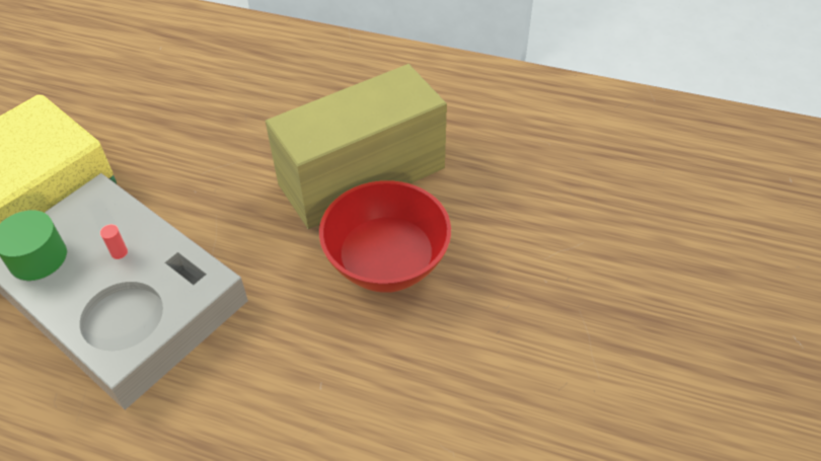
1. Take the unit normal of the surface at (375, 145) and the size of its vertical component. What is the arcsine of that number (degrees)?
About 0°
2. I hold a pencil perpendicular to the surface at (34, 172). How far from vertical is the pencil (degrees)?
About 2°
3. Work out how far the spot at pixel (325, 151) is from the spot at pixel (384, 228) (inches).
About 2 inches
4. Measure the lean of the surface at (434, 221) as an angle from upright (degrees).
About 24°
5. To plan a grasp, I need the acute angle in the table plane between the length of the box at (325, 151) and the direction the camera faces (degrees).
About 60°
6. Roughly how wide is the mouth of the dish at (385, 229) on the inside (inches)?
About 2 inches
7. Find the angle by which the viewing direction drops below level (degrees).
About 51°
